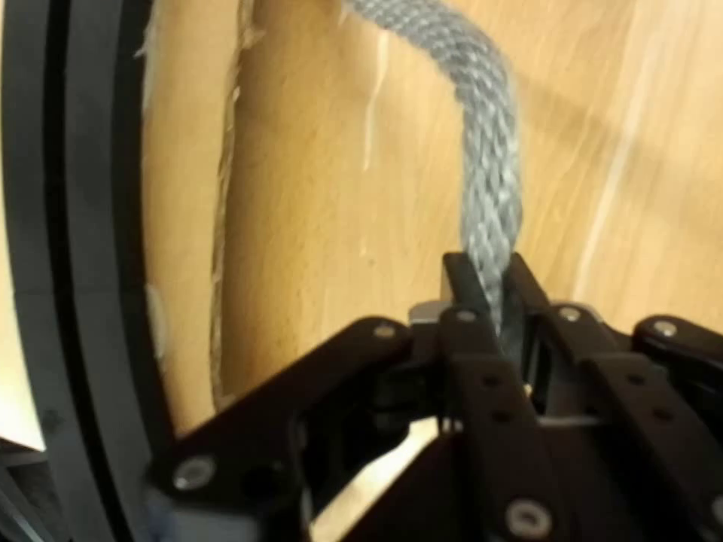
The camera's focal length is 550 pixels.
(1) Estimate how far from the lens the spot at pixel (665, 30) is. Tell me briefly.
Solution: The range from the camera to the spot at pixel (665, 30) is 23.8 centimeters.
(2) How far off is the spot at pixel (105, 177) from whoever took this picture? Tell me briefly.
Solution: From the viewpoint of this photo, the spot at pixel (105, 177) is 25.6 centimeters away.
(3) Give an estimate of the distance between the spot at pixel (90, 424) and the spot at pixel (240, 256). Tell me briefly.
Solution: The spot at pixel (90, 424) and the spot at pixel (240, 256) are 11.5 centimeters apart.
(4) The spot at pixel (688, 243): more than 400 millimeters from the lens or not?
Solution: nope
